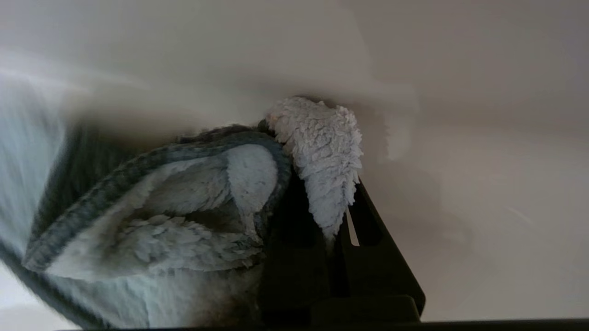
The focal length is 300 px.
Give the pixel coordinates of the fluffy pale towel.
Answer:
[184,206]

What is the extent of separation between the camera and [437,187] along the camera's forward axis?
0.121 m

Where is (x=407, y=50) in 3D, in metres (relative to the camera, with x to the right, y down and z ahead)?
(0.037, -0.039, 0.100)

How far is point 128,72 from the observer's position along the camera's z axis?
12.1cm

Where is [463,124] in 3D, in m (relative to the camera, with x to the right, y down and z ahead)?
(0.062, -0.015, 0.110)

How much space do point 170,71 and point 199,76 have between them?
0.012 m

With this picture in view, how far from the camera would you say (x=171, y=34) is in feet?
0.363

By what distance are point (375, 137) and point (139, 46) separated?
9.9 centimetres

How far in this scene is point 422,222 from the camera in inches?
4.94

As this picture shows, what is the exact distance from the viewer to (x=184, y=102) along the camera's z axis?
4.81 inches

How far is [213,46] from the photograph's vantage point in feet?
0.362

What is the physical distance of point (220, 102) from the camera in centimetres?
12.1

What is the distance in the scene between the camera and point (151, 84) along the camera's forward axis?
12.1 cm

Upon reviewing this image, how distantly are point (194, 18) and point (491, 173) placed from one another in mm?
126

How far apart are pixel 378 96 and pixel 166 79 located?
8.4 centimetres
